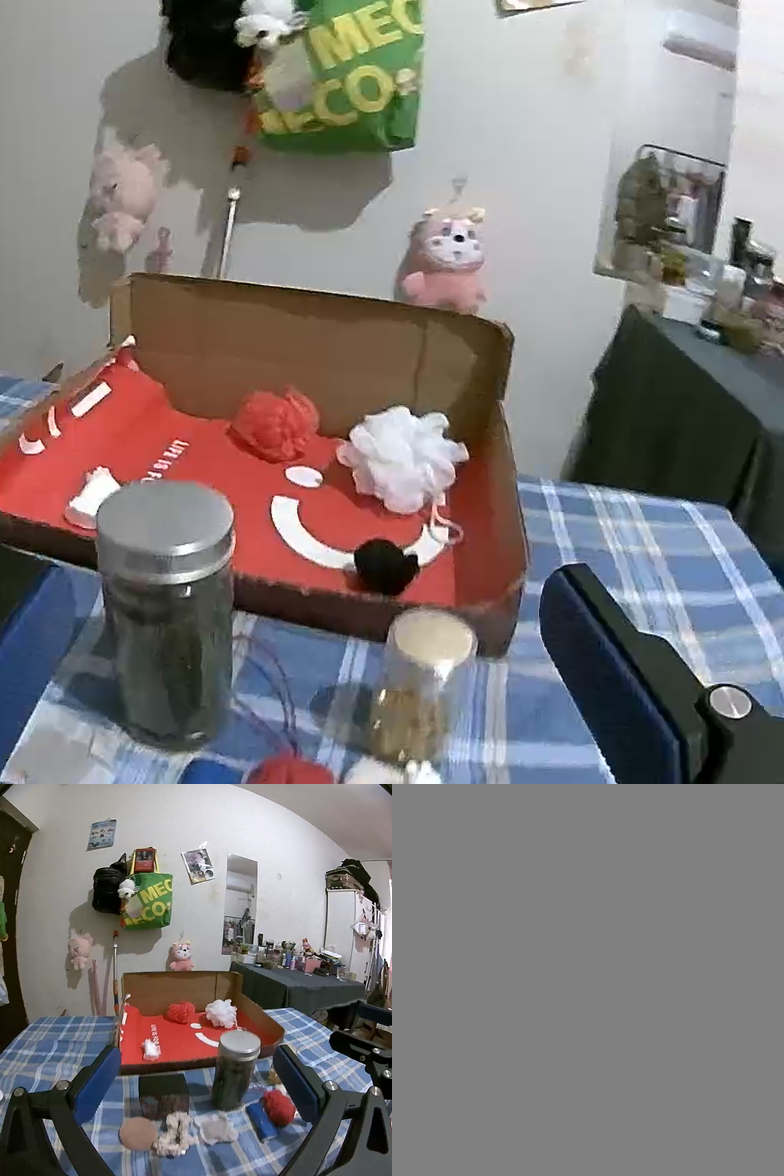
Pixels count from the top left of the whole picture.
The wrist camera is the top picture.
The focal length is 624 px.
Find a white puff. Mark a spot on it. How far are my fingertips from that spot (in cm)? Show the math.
Where the fingertips would meet: pixel (308, 568), depth ≈ 12.9 cm
White puff: pixel (403, 456), depth ≈ 48.4 cm
Ahead = object depth - fingertip depth = 48.4 - 12.9 = 35.5 cm
Right of the fingertips ≈ 7.8 cm
Down from the fingertips ≈ 1.0 cm
Straight-line distance = sqrt(ahead^2 + right^2 + down^2) = sqrt(35.5^2 + 7.8^2 + 1.0^2) = 36.4 cm
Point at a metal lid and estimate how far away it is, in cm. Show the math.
Position in the image: (168, 522)
Edges: (95, 532), (232, 532)
Size in the image = 232 - 95 = 137 px
Actual size ≈ 5.4 cm
Depth = focal length * actual size / size in the image = 624 * 5.4 / 137 = 24.6 cm
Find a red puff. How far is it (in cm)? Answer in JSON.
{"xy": [274, 420], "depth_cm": 53.1}
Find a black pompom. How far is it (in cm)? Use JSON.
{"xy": [383, 563], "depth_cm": 38.3}
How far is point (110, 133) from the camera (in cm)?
138.4
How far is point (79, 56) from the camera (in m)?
1.321
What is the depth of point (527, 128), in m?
1.204
